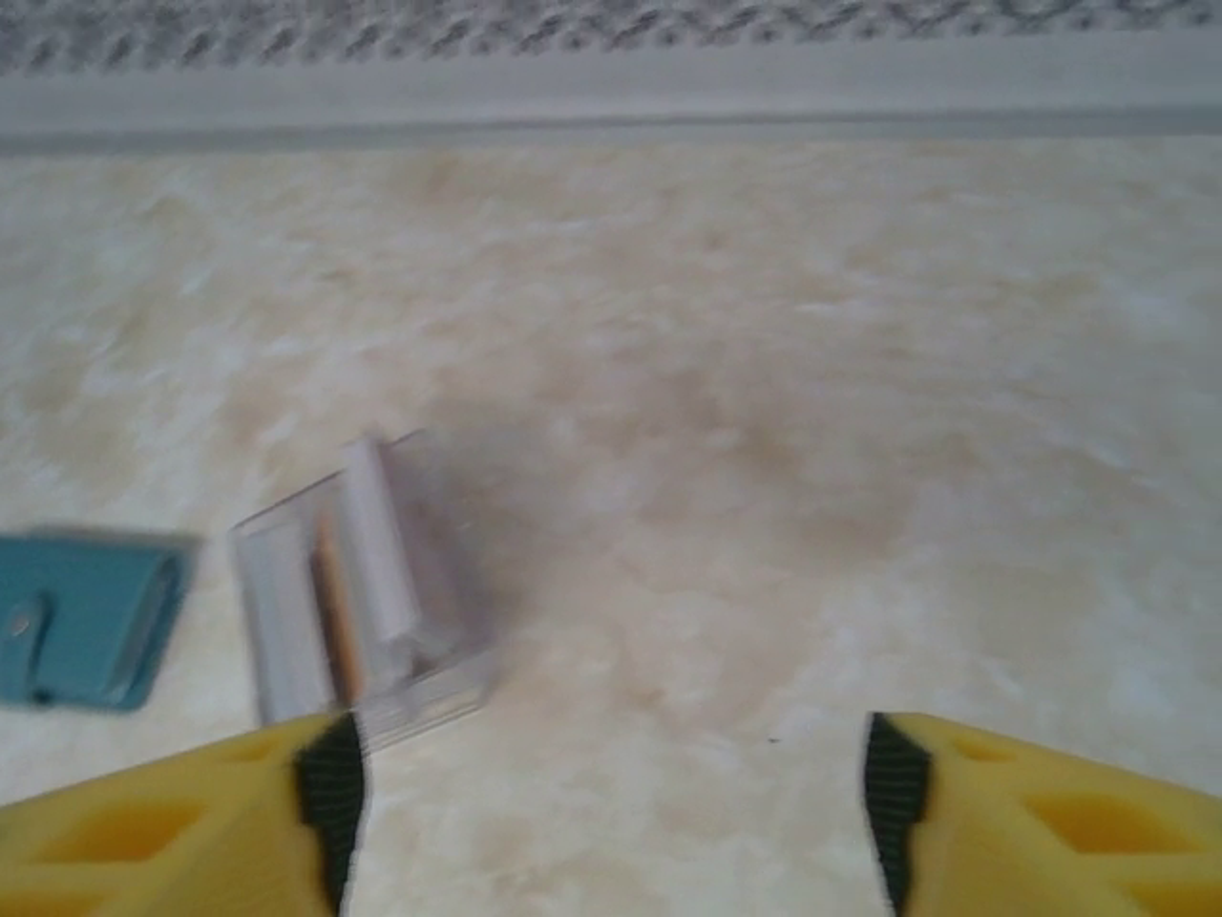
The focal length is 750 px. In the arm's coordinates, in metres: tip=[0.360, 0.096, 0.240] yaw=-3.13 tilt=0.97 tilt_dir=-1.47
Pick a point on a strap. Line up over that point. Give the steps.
Strap: at (23, 629)
Where the gripper would land: (685, 844)
Gap right in the image ≈ -0.294 m
Gap up in the image ≈ 0.087 m
Image right, in the arm's axes = (cos(yaw), sin(yaw)) = (cos(-3.13), sin(-3.13)) = (-1.000, -0.012)
Image up, in the arm's axes = (-sin(yaw), cos(yaw)) = (0.012, -1.000)
Move = gap right × image right + gap up × image up = -0.294 × (-1.000, -0.012) + 0.087 × (0.012, -1.000) = (0.295, -0.083) m
New position = tip + move = (0.360, 0.096) + (0.295, -0.083) = (0.655, 0.013) m
Length of the move = √(0.295² + (-0.083)²) = 0.306 m
Already lined up (within 0.02 m)? 0.306 ≥ 0.02, so no
